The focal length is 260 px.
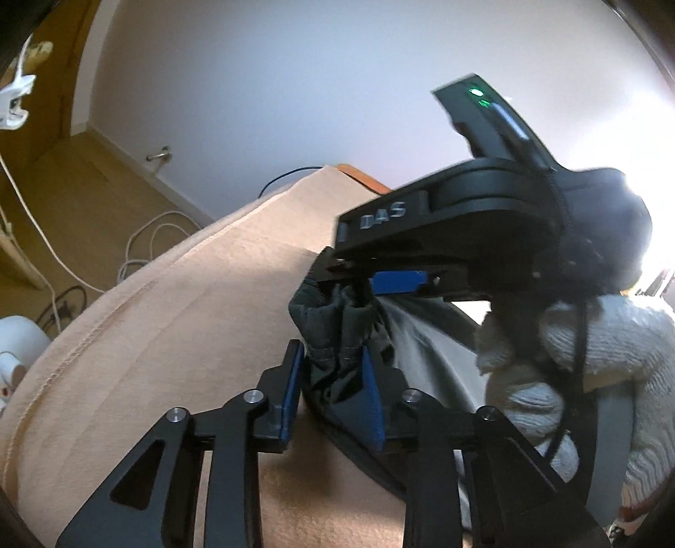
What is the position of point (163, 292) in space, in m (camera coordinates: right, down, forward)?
(-0.095, 0.007, 0.123)

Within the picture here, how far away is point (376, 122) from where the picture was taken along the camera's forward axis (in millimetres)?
385

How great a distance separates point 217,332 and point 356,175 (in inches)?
14.55

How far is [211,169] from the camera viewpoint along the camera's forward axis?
539 mm

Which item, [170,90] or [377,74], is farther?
[170,90]

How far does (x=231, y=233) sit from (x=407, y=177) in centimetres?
35.2

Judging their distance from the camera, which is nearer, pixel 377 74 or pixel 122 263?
pixel 377 74

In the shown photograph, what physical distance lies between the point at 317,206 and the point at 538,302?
0.24 meters

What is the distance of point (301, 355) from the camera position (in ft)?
0.35

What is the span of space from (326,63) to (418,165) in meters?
0.26

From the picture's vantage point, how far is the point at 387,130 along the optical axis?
1.271 feet

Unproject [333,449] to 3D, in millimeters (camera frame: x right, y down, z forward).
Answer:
(0, 84, 108)

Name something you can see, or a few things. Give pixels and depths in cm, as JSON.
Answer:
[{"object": "beige blanket", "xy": [177, 329], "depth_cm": 11.4}]

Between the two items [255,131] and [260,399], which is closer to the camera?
[260,399]

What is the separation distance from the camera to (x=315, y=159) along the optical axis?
1.501ft

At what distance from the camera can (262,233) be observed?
197mm

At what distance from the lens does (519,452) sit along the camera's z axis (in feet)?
0.14

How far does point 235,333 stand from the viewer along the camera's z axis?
13.0 centimetres
